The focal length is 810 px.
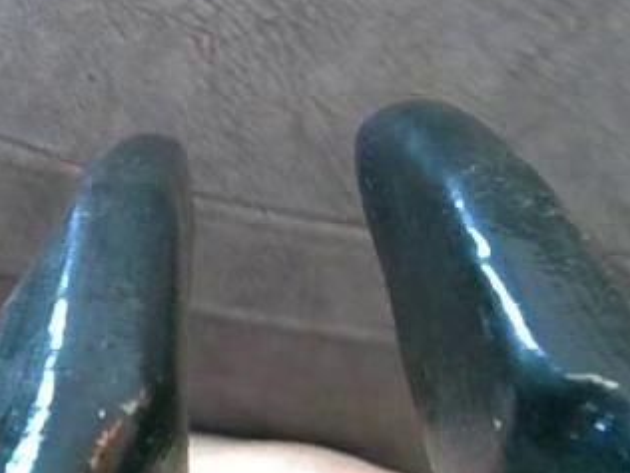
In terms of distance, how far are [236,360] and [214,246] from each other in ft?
0.16

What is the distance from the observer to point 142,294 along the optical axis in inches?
2.44

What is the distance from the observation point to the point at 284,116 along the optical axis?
0.711 feet

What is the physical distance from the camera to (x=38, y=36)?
0.22m

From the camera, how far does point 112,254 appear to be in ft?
0.21

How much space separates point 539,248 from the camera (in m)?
0.07

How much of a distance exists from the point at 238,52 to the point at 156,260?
6.31 inches

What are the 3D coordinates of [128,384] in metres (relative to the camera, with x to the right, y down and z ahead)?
(-0.014, 0.011, 0.057)

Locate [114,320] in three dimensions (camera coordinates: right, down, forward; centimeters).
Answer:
(-1.5, 0.6, 5.9)

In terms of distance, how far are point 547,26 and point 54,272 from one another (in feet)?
0.59

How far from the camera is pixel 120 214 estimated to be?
2.71 inches

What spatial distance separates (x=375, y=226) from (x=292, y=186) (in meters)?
0.12

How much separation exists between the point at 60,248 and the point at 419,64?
0.16m

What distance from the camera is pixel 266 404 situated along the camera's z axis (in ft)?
0.92

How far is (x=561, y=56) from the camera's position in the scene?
213mm

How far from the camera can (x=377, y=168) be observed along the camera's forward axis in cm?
9.8

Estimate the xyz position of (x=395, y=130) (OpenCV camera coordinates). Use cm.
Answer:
(0.9, -1.2, 9.3)
